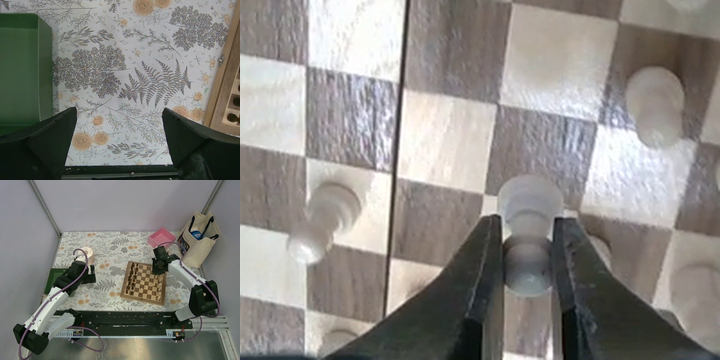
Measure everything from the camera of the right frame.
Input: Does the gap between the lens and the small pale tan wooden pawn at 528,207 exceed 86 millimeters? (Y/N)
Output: Y
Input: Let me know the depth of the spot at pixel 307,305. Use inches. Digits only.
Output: 10.0
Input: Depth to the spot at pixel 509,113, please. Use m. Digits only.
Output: 0.207
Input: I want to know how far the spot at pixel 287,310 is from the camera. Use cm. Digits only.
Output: 25.8
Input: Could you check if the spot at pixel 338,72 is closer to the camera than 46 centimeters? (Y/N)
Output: Y
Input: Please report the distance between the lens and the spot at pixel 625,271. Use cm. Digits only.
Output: 22.5
